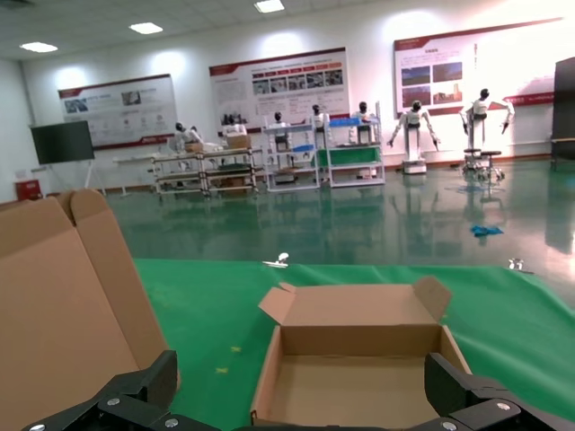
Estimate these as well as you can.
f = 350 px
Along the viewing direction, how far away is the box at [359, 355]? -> 0.517 m
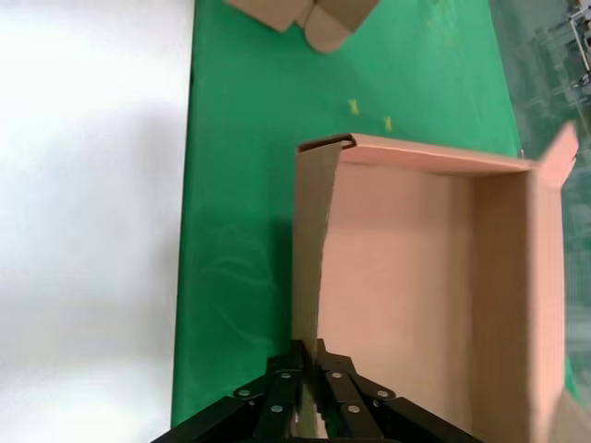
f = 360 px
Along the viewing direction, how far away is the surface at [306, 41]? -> 0.333 m
